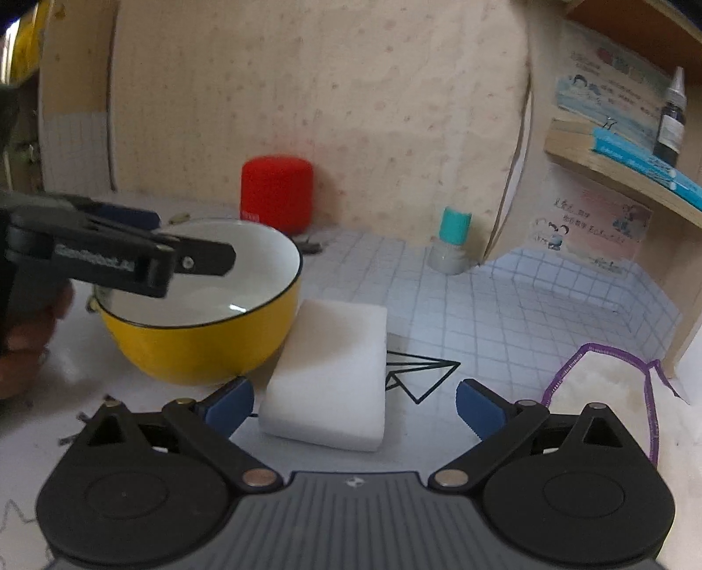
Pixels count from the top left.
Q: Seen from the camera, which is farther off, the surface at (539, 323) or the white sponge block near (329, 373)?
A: The surface at (539, 323) is more distant.
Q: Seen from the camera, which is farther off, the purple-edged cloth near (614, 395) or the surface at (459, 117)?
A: The surface at (459, 117) is more distant.
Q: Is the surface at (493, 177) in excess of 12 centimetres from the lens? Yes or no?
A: Yes
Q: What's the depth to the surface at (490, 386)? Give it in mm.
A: The depth is 196 millimetres.
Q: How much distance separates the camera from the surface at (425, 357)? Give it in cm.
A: I'd estimate 21.5 centimetres.
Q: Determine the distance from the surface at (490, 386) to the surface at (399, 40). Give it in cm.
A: It's about 32.8 centimetres.
